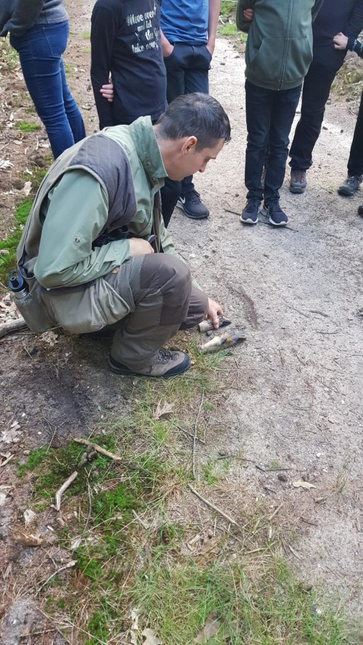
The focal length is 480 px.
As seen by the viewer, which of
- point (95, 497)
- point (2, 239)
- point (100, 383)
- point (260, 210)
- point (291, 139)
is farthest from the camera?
point (291, 139)

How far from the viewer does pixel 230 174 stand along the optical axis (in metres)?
5.52

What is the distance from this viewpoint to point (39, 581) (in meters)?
2.07

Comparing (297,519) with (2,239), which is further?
(2,239)

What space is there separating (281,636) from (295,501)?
24.8 inches

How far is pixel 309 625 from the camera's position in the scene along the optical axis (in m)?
1.98

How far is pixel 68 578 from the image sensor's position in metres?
2.08

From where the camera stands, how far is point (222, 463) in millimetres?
2580

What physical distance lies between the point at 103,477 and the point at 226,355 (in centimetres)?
121

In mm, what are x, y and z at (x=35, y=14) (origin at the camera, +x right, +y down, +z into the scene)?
(-980, -2072, 3221)

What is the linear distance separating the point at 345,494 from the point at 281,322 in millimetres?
1375

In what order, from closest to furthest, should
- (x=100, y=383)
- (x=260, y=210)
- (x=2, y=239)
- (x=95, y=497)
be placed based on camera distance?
(x=95, y=497), (x=100, y=383), (x=2, y=239), (x=260, y=210)

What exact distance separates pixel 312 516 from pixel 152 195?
6.11 feet

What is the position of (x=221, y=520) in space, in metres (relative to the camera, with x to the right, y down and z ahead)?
(0.19, 0.96, 2.32)

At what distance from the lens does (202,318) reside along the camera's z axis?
3.12 meters

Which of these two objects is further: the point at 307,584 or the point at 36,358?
the point at 36,358

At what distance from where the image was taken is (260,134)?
4277mm

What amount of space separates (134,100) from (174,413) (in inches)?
88.3

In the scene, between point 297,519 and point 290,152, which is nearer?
point 297,519

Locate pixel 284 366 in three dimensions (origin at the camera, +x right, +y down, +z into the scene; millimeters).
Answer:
(684, 291, 3182)

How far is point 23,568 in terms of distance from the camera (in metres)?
2.11

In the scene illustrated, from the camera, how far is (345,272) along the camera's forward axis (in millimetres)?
4027

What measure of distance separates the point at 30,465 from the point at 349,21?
4686 millimetres
